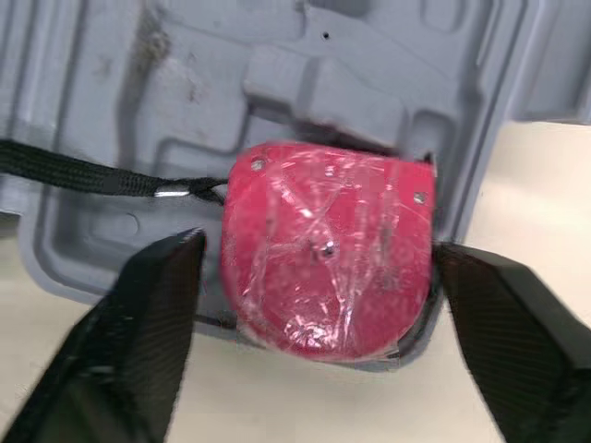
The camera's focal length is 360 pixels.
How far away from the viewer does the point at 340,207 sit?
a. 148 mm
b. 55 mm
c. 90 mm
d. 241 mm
c
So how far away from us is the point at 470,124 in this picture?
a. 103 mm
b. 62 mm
a
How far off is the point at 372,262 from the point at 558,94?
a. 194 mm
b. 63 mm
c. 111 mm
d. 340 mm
b
